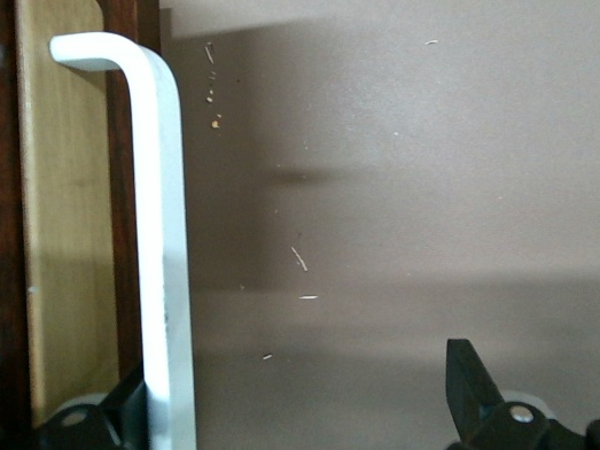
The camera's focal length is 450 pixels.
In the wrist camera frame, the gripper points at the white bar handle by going up.
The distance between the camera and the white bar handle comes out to 125 mm.
